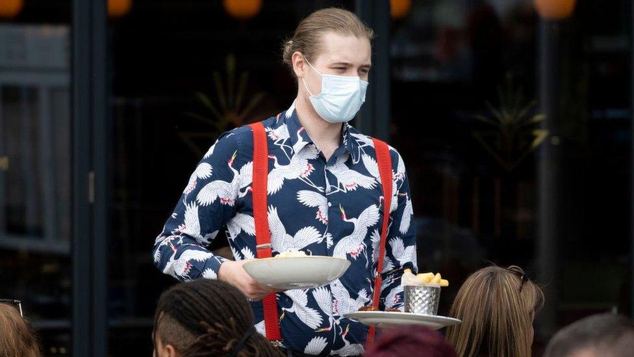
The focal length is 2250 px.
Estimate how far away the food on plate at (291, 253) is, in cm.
578.1
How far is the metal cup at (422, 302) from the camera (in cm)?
605.9
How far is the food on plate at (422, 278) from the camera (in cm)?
612.1
